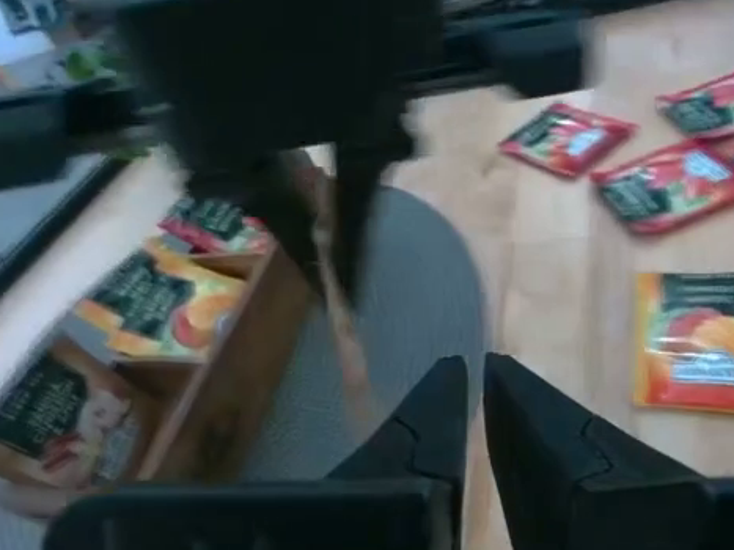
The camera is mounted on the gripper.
Measured from the camera, the orange-yellow sachet located at (722,343) is 8 inches away.
The point at (613,65) lies at roughly 15 inches from the camera.
Between the point at (288,456) and the point at (428,71), the greater distance from the camera belongs to the point at (288,456).
Looking at the point at (318,530) and the point at (57,121), the camera sits closer to the point at (318,530).
In this photo, of the point at (346,187) and the point at (205,415), the one closer to the camera is the point at (346,187).
A straight line from the point at (346,187) to the orange-yellow sachet located at (722,343) would be 7 inches long.
